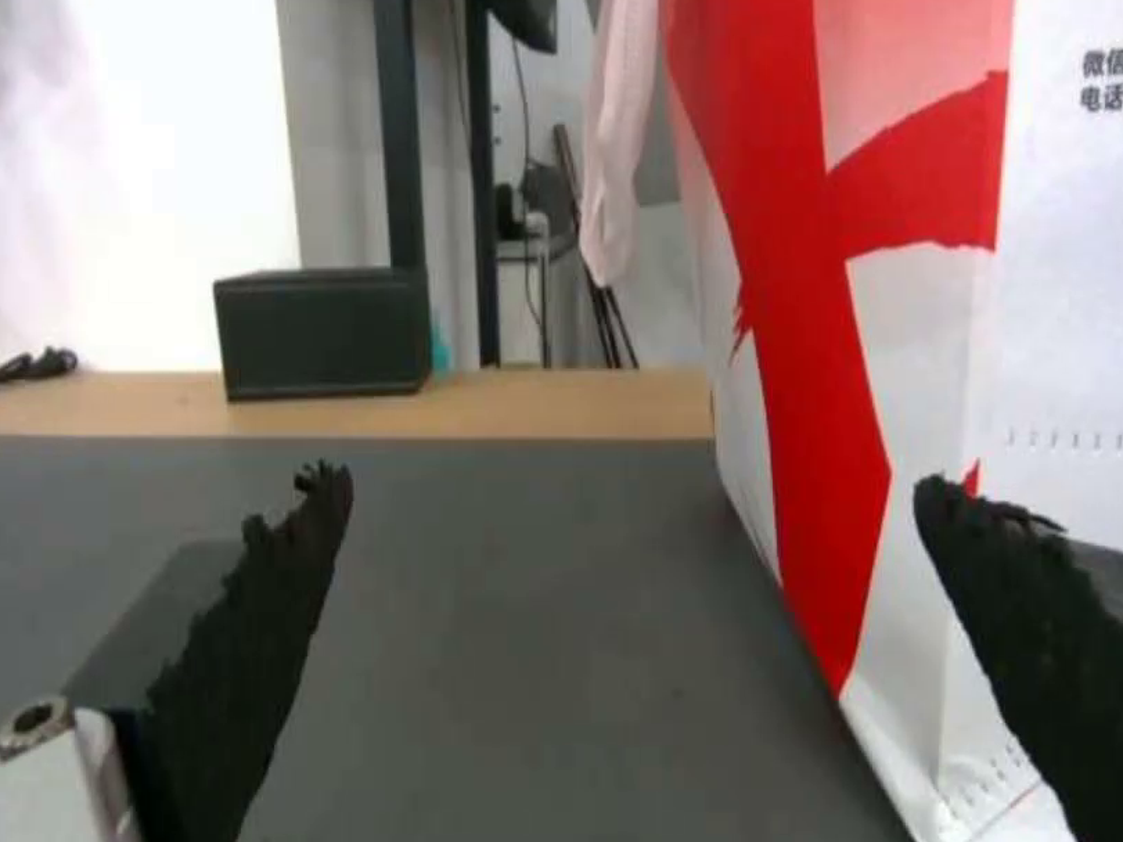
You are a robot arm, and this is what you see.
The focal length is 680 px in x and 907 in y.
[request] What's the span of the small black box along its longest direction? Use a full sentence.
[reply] Lengthwise, the small black box comes in at around 21.6 cm.
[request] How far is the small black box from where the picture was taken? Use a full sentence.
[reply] The range from the camera to the small black box is 70.9 cm.
